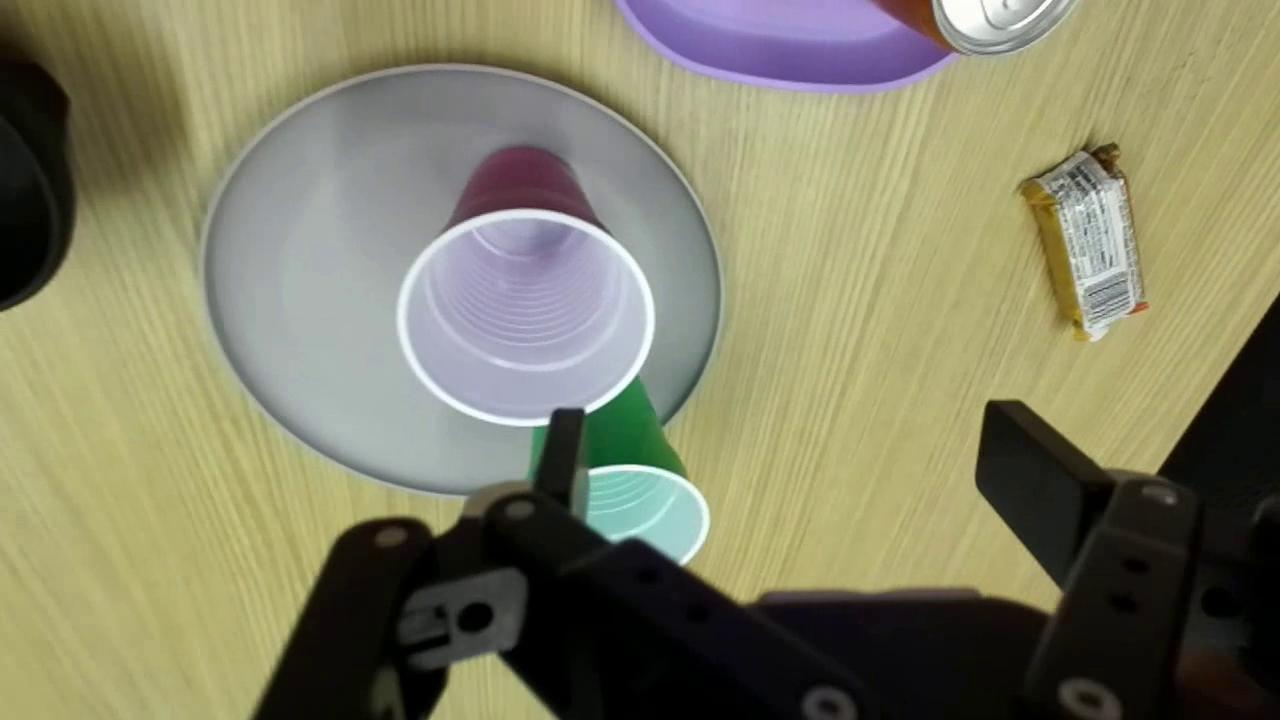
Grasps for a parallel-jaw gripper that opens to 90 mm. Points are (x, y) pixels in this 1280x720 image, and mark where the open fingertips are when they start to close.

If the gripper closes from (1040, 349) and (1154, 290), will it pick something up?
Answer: No

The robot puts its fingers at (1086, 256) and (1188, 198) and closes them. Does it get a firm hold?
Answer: No

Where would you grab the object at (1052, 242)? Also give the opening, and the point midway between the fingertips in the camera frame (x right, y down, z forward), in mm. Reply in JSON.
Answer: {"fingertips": [[1020, 273], [1143, 212]], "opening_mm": 72, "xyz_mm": [250, -62, 420]}

